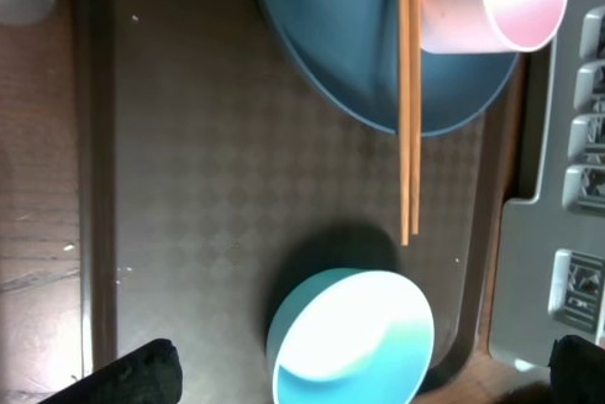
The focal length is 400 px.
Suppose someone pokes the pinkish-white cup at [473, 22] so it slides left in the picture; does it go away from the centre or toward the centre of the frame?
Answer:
toward the centre
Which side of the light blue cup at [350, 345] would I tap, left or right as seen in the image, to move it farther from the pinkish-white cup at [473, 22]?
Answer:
right
